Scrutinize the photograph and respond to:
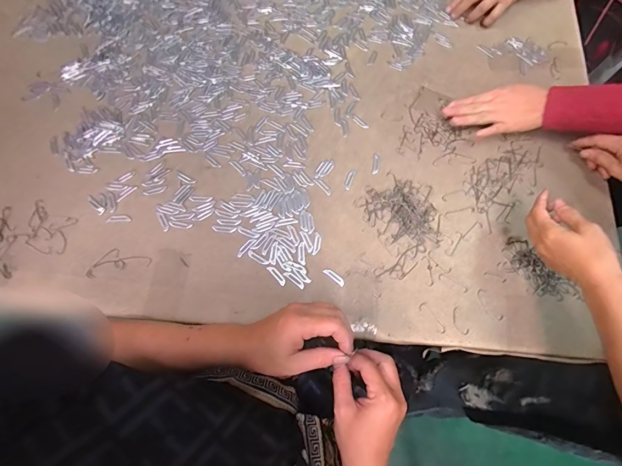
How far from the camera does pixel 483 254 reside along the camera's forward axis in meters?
0.514

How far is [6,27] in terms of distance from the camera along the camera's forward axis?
0.628 metres

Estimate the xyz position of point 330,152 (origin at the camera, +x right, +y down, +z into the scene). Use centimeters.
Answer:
(3.2, -13.1, 55.7)

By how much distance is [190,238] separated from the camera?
0.508 m

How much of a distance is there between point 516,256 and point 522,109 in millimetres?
231

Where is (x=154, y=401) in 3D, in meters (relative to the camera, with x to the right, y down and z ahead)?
(-0.129, 0.139, 0.283)

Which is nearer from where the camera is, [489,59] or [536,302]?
[536,302]

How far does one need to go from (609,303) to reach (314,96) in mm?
499

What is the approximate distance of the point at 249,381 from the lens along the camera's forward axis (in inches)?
17.25

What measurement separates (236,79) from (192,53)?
10.1cm

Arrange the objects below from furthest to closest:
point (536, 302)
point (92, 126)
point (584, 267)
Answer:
point (92, 126), point (536, 302), point (584, 267)

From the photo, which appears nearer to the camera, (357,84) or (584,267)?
(584,267)

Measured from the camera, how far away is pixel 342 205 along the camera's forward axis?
1.741 ft

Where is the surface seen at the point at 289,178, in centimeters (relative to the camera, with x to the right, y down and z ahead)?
(-3.3, -8.6, 54.2)

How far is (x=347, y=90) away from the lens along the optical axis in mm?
602

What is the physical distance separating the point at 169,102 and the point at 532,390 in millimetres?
768

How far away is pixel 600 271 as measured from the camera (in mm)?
380

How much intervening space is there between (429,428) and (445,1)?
1233 millimetres

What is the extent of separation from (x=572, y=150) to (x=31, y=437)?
74.1cm

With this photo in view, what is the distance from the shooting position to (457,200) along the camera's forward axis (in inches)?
21.24

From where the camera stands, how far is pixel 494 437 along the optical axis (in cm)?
114.6

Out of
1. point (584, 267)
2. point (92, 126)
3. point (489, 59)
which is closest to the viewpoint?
point (584, 267)

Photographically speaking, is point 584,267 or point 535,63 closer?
point 584,267
